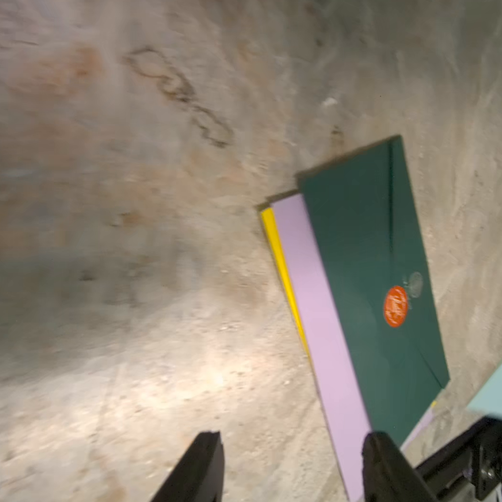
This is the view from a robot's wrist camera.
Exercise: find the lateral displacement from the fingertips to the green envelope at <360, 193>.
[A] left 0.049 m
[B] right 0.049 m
[B] right 0.049 m
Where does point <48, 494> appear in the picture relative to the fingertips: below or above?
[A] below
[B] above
[A] below
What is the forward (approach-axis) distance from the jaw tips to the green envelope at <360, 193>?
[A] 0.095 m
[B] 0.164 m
[B] 0.164 m
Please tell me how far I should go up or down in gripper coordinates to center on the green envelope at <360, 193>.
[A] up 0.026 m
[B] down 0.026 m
[A] up 0.026 m
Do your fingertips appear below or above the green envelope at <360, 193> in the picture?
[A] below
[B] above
[A] below
